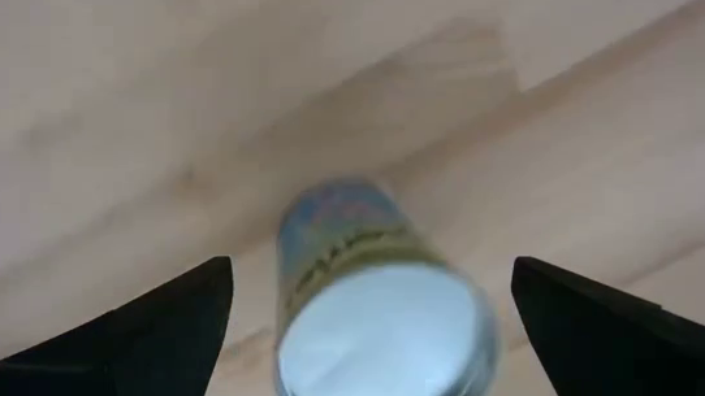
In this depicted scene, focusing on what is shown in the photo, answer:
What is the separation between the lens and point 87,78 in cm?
17.6

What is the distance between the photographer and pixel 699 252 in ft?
0.834

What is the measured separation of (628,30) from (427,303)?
0.178 metres

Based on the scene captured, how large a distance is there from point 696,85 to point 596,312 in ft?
0.691

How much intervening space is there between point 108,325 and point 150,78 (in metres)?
0.142

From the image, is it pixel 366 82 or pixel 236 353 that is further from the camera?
pixel 236 353

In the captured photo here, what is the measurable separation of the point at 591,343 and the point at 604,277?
19.8 centimetres

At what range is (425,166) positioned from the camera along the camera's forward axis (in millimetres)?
214

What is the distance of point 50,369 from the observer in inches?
1.88

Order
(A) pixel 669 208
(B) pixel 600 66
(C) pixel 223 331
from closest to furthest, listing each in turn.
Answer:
1. (C) pixel 223 331
2. (B) pixel 600 66
3. (A) pixel 669 208

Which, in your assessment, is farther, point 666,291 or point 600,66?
point 666,291

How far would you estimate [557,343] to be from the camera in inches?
3.56

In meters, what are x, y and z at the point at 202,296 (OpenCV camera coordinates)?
(-0.031, 0.020, 0.085)

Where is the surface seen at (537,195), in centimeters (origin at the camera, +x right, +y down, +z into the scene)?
(9.8, -0.1, 22.6)

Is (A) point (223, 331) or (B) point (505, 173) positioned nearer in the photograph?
(A) point (223, 331)

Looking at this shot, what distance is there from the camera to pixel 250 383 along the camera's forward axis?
23.7 centimetres

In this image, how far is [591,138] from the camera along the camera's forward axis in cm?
22.1

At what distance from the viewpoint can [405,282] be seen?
0.409 ft

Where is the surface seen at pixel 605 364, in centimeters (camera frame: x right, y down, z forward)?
(4.6, 3.0, 7.7)

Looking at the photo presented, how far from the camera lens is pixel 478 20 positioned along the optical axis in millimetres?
195

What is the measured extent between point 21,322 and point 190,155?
122mm

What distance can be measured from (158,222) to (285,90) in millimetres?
88

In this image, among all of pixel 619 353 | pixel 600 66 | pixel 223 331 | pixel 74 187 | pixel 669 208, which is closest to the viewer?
pixel 619 353
